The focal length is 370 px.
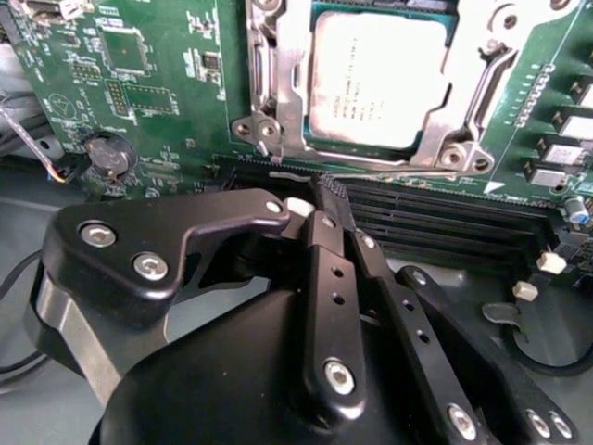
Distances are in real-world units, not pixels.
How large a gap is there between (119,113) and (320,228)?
108mm

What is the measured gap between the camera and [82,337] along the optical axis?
68 mm

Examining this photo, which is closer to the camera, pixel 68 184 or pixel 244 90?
pixel 244 90

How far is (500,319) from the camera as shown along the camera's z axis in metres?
0.165

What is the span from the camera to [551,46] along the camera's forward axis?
10.8 cm

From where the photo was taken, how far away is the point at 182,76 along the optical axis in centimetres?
14.0

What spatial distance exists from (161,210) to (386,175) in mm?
96

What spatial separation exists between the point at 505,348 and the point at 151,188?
0.184m

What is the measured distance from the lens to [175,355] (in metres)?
0.063

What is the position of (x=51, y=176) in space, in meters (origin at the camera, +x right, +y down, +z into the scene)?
(-0.113, -0.020, 0.168)

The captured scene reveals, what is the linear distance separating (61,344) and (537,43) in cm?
14.9

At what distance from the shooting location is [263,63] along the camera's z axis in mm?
124

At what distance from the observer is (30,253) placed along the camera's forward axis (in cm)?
18.6

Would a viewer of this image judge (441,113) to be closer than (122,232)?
No

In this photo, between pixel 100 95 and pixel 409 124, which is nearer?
pixel 409 124

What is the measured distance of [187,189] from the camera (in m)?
0.183

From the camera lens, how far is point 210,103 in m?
0.146

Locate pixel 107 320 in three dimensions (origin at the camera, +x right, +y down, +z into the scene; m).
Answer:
(-0.036, 0.019, 0.069)

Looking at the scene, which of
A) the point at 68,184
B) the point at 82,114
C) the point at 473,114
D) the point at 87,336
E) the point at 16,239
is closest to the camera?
the point at 87,336

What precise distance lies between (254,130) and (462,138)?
0.077 m

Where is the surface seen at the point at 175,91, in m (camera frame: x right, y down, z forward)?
(-0.048, -0.051, 0.145)

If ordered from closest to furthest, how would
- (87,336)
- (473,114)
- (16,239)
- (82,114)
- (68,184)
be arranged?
(87,336) → (473,114) → (82,114) → (16,239) → (68,184)

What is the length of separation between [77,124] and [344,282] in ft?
0.488
